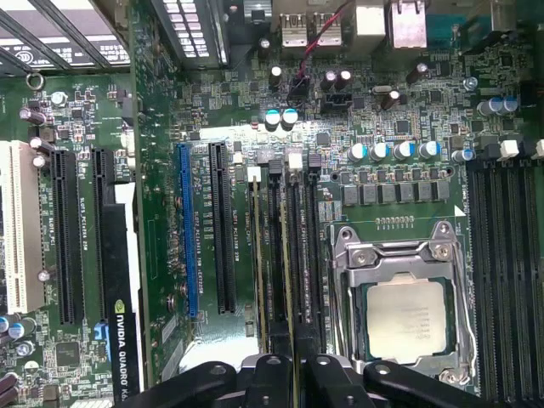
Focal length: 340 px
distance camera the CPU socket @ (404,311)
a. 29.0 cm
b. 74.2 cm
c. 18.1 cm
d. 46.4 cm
c.
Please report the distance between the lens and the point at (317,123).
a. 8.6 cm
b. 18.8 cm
b.
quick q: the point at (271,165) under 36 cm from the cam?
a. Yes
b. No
a.
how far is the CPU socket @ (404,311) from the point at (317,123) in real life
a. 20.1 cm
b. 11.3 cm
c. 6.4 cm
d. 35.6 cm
b.
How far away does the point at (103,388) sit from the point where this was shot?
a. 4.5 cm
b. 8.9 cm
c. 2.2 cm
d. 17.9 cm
d.
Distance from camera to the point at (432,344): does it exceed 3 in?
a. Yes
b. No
a.
